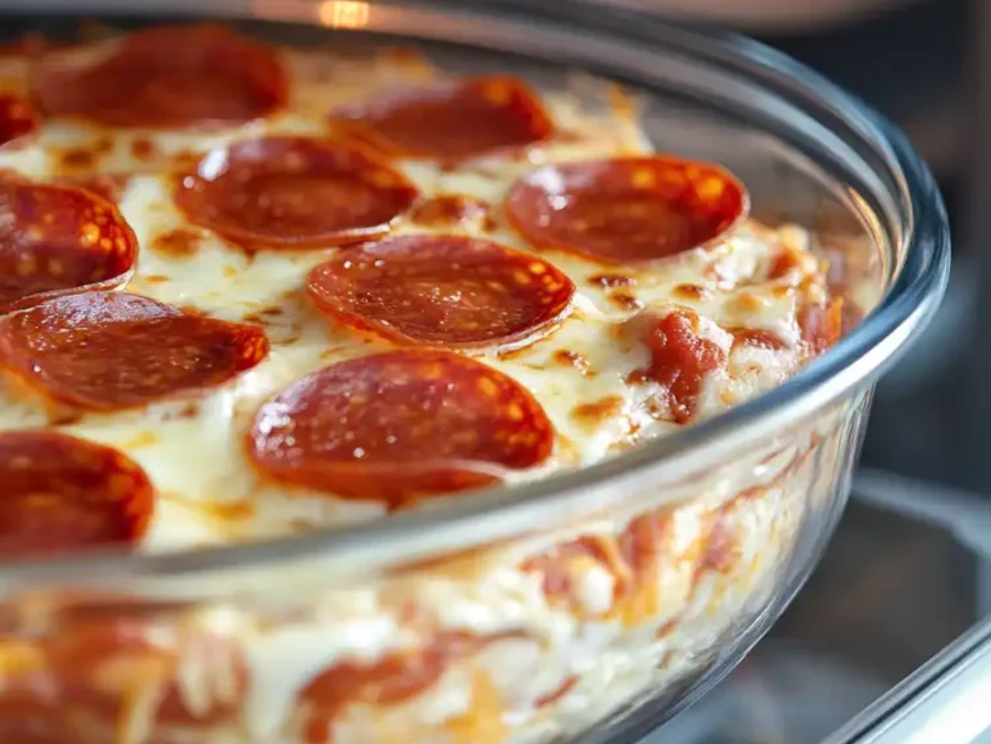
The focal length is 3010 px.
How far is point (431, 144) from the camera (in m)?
0.49
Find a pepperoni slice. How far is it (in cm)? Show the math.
Position in the image: (401, 428)
Opposite edges: (247, 439), (549, 423)
Size in pixels = √((549 − 247)² + (439 − 423)²) = 302 px
True size ≈ 3.9 cm
Depth = focal length × true size ÷ size in pixels = 3010 × 3.9 ÷ 302 = 38.9 cm
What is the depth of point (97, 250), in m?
0.45
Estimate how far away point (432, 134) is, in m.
0.49
